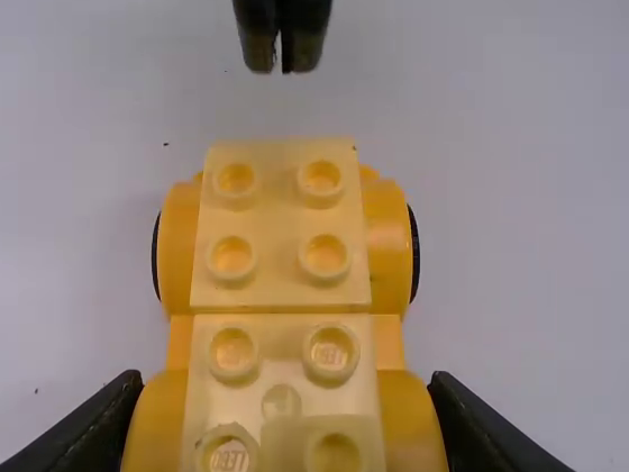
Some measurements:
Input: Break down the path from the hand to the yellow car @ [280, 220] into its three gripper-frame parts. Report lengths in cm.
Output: 0.0 centimetres left; 3.8 centimetres up; 0.7 centimetres forward
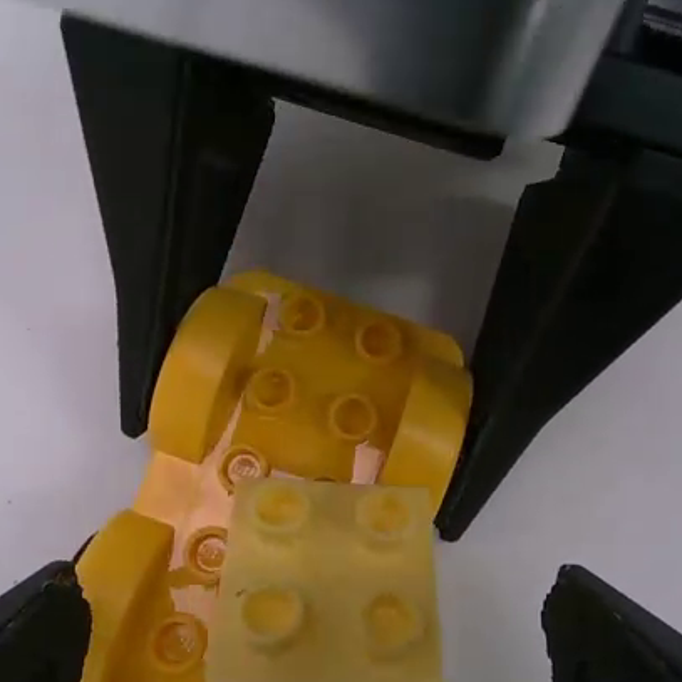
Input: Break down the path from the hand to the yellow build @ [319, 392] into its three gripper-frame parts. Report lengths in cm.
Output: 0.1 centimetres right; 1.3 centimetres up; 4.0 centimetres forward
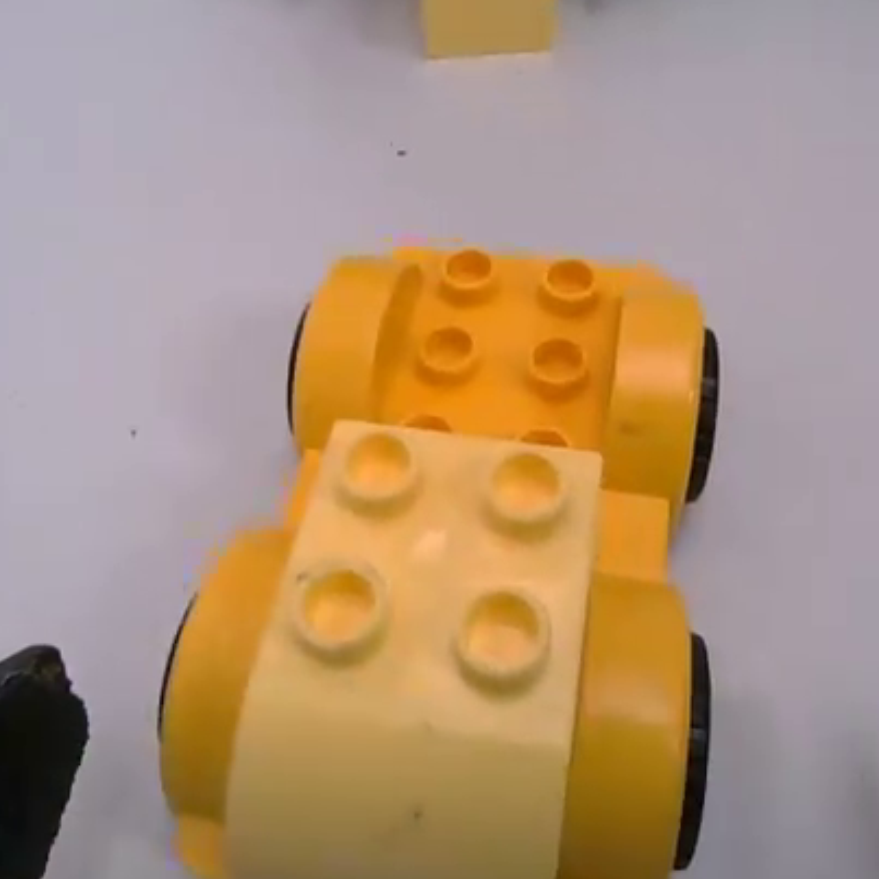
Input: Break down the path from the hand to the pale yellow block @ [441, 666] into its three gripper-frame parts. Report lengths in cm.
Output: 0.4 centimetres left; 1.3 centimetres up; 0.8 centimetres back
